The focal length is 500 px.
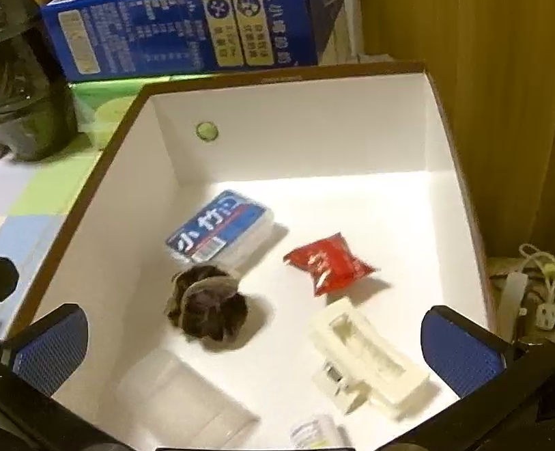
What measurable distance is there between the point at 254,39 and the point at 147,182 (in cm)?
15.8

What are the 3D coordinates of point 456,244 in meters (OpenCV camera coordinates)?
(0.113, 0.013, 0.309)

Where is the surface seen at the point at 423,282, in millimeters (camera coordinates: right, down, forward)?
(112, 44, 380)

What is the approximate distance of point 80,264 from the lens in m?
0.32

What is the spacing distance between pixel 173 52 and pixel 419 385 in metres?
0.36

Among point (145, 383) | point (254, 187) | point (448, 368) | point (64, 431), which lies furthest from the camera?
point (254, 187)

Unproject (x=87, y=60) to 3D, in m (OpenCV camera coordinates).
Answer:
(-0.199, -0.171, 0.491)

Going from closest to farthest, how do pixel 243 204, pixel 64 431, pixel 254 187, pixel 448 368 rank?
pixel 64 431 → pixel 448 368 → pixel 243 204 → pixel 254 187

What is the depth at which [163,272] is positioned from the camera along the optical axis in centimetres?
42.5

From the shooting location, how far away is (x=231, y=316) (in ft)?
1.16

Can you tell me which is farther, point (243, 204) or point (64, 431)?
point (243, 204)

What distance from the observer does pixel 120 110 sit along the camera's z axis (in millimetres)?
519

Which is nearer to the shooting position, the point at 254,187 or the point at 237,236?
the point at 237,236

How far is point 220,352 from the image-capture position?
0.36 meters

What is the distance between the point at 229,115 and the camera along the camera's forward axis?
443 mm

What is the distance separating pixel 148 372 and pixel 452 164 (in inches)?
9.76

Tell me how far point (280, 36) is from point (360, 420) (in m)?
0.31

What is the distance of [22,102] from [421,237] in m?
0.45

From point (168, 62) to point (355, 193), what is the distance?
0.22 m

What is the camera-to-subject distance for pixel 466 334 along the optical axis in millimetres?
108

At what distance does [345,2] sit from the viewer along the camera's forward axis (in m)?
0.59

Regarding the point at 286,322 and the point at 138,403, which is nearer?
the point at 138,403

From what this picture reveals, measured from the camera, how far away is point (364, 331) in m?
0.33
